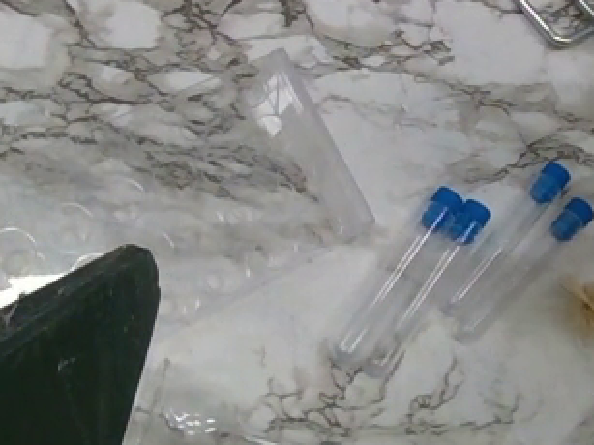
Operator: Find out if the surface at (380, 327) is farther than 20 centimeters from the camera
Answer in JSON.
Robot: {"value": true}
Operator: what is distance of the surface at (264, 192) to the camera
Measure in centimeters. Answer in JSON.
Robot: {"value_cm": 34.0}
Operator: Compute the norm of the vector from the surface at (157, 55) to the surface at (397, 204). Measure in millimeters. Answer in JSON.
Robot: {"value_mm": 113}
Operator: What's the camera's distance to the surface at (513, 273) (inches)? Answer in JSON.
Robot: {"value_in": 14.0}
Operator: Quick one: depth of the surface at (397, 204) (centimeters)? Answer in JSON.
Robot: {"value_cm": 35.1}
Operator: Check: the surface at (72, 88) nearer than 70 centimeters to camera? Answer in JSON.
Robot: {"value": true}
